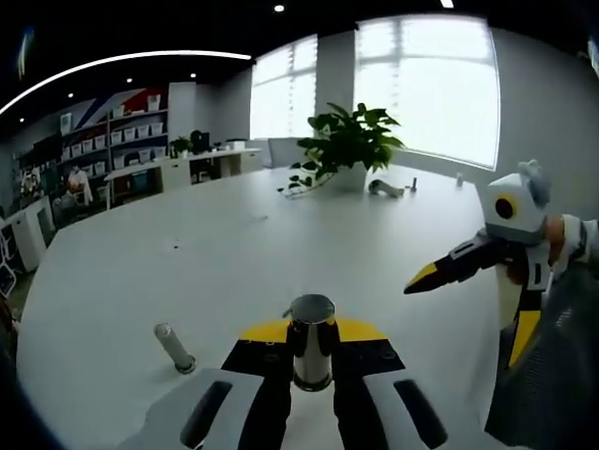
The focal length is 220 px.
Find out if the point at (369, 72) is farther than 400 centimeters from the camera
Nope.
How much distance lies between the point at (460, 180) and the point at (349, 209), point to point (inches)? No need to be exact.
46 inches.
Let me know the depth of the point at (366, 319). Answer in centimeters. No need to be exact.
26 centimeters.
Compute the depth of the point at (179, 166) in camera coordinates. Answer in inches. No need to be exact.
94 inches.
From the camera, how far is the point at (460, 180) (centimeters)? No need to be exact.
121 centimeters.
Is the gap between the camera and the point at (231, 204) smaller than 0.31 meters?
Nope.
